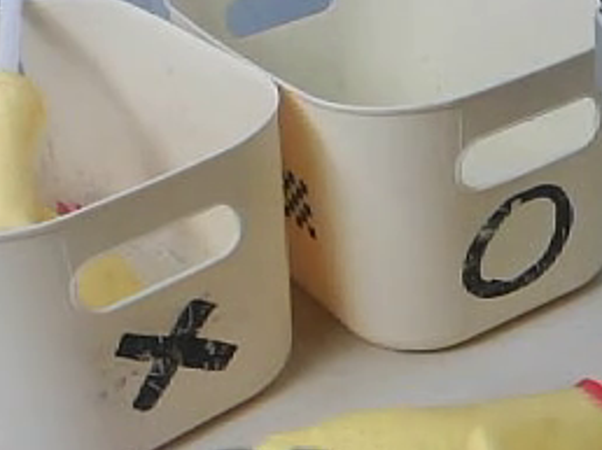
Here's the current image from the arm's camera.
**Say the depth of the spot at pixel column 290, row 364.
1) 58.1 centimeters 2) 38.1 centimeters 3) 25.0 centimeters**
1

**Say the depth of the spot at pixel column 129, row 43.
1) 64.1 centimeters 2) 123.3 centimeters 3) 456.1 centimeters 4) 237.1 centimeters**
1

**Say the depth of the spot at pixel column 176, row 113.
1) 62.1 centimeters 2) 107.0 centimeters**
1

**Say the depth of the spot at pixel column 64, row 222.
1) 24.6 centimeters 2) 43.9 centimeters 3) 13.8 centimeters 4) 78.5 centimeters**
2

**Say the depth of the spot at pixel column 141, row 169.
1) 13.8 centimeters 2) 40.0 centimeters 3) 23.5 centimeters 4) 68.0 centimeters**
4

